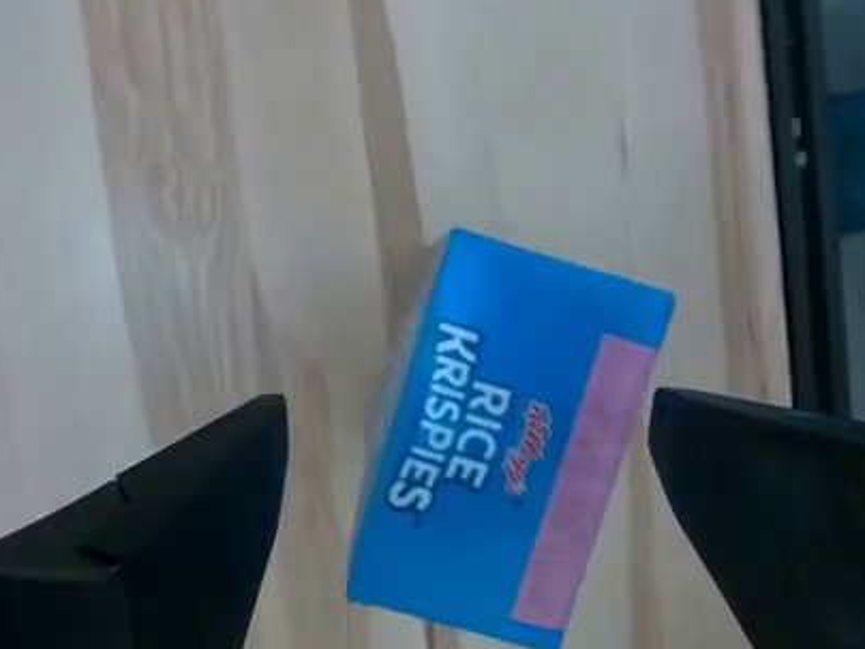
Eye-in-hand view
grip width for the blue cereal box (inches) = 1.8
the blue cereal box real-world length (inches) = 2.9
the blue cereal box distance from lens (inches) = 5.1
